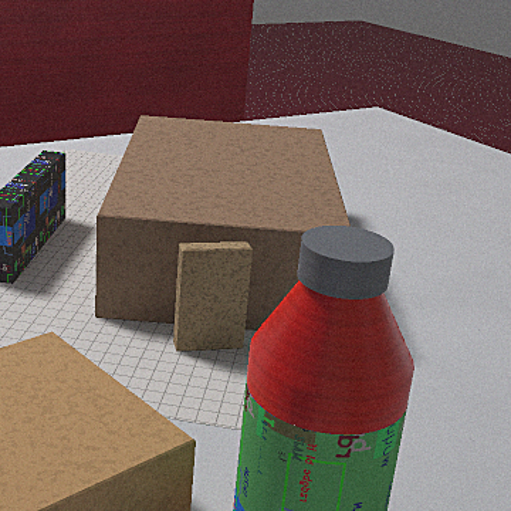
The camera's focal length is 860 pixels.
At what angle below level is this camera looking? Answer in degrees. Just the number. 24
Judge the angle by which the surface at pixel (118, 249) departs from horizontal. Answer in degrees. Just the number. 90
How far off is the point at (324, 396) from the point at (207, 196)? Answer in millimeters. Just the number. 261
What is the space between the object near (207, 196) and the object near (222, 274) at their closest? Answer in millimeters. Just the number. 13
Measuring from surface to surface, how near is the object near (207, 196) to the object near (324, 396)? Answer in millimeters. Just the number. 156
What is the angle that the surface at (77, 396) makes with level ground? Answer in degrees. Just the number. 0
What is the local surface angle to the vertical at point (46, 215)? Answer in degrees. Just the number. 0
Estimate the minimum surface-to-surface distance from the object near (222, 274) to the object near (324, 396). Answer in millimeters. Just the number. 135
